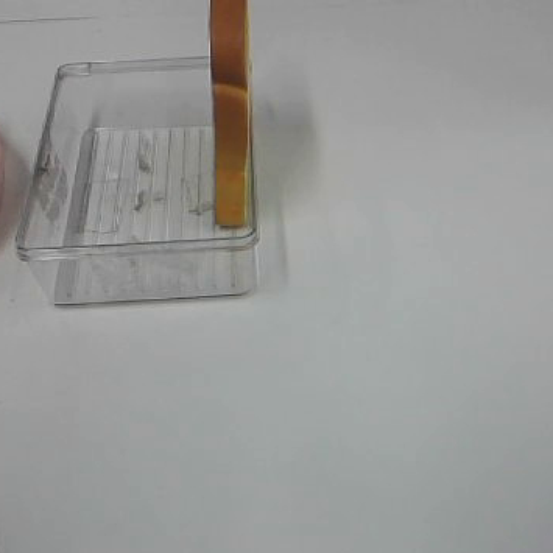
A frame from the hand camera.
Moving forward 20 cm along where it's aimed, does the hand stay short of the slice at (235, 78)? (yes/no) yes
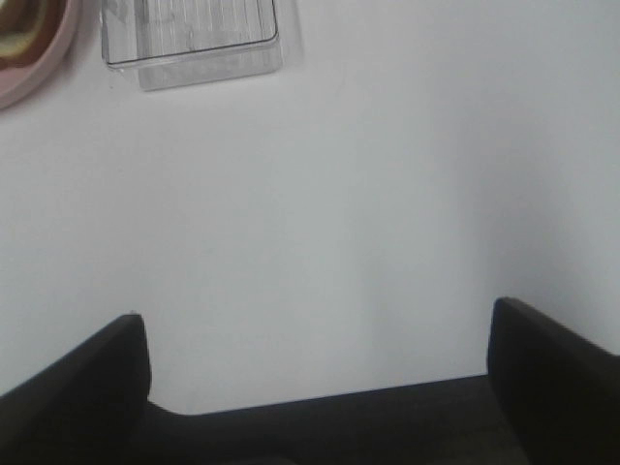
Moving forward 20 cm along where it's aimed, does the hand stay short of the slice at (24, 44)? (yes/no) yes
